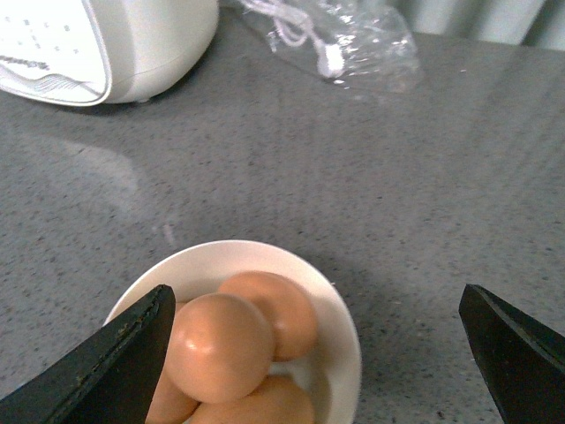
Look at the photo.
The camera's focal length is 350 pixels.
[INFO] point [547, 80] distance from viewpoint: 0.397 metres
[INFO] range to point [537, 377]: 0.075 metres
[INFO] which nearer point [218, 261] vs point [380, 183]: point [218, 261]
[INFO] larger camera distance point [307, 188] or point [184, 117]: point [184, 117]
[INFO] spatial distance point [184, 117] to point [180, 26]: 0.076 metres
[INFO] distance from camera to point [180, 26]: 0.298 metres
